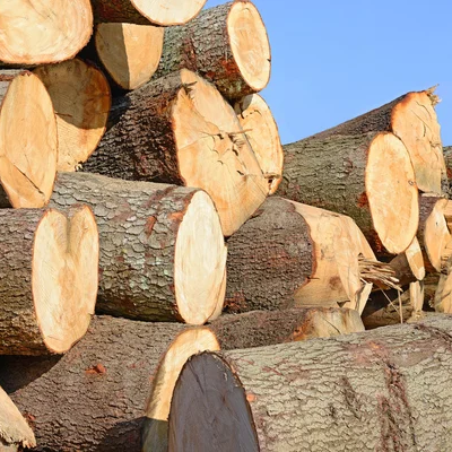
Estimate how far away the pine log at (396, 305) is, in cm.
513.3
